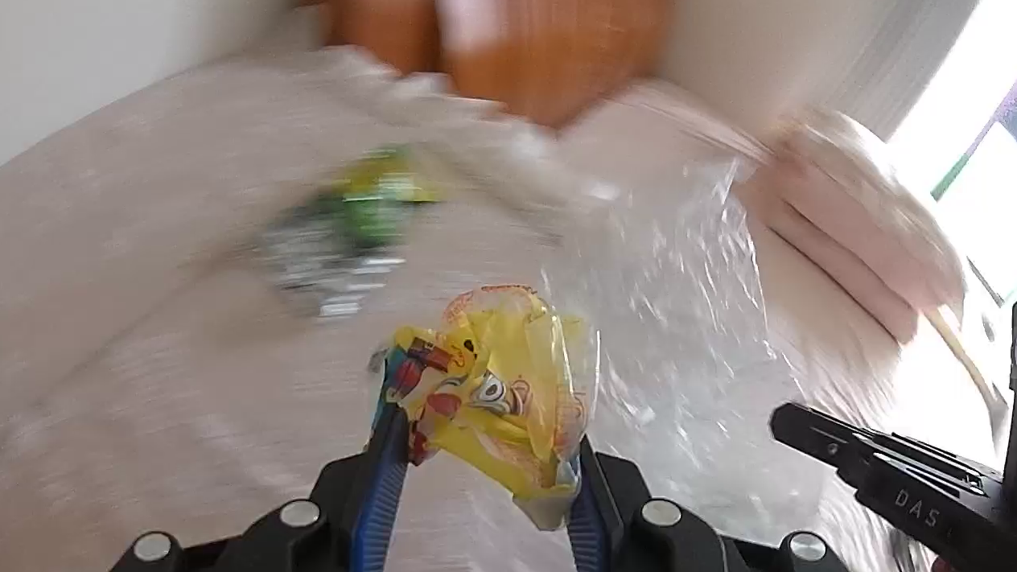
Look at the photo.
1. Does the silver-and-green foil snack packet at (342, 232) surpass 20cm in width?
no
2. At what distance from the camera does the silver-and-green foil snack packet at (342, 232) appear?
about 32.7cm
